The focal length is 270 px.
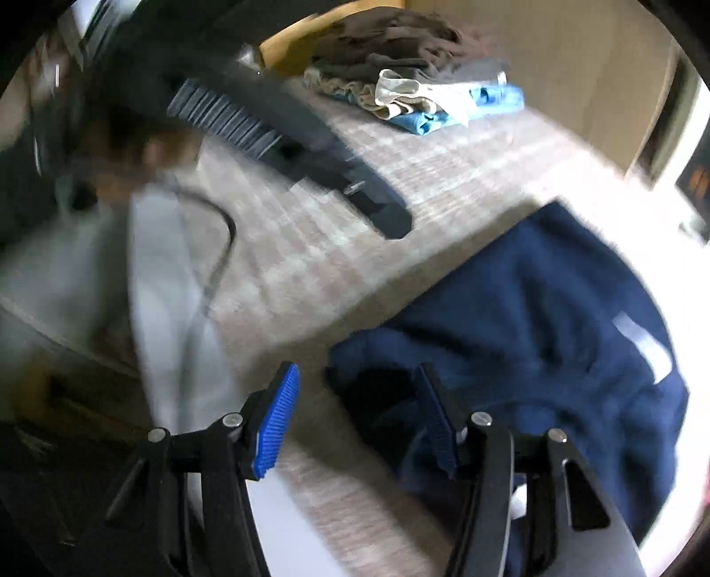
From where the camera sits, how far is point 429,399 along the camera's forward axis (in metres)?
0.093

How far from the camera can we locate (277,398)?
92 millimetres

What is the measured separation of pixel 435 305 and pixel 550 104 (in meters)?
0.485

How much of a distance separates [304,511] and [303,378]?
0.300 ft

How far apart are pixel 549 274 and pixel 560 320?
0.035 metres

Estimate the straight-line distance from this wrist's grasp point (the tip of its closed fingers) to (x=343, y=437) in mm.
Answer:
59

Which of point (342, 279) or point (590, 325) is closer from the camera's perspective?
point (590, 325)

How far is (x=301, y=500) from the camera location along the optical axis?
135 mm

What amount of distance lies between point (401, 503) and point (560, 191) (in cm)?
36.0

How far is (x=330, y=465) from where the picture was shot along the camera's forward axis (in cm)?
14.7

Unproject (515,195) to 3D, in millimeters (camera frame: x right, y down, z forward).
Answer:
(175, -111, 248)

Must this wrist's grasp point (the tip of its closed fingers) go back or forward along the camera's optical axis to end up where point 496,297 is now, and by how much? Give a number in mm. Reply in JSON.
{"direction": "forward", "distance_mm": 28}

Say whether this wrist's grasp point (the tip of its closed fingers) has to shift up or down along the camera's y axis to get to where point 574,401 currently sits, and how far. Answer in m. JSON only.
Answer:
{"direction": "down", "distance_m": 0.029}

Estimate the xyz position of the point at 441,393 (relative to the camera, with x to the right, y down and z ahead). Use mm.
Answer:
(31, 34, 90)

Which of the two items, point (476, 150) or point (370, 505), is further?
point (476, 150)

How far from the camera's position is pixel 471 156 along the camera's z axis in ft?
0.932

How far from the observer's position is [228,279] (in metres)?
0.227

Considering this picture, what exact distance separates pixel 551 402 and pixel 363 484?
12.4 cm

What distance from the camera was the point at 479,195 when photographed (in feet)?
0.822

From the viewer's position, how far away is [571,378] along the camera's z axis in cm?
12.7

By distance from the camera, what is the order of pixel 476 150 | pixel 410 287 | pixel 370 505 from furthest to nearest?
pixel 476 150, pixel 410 287, pixel 370 505

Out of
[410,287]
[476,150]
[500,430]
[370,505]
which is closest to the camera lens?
[500,430]

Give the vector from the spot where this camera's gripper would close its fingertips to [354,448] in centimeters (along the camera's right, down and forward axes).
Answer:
(-0.1, 5.7, 2.2)

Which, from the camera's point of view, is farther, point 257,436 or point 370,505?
point 370,505

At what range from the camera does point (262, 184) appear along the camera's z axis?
0.283 meters

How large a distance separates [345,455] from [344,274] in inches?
5.23

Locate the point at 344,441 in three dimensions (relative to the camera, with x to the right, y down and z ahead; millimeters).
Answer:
(-7, 90, 154)
